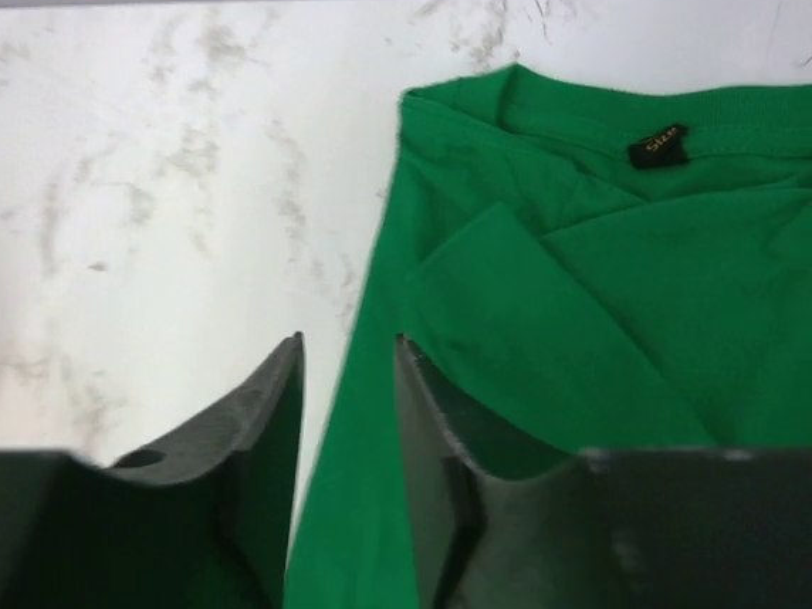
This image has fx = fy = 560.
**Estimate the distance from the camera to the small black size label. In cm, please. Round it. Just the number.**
19

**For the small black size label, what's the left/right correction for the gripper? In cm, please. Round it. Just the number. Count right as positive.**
11

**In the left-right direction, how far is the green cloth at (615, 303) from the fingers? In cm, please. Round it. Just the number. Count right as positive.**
9

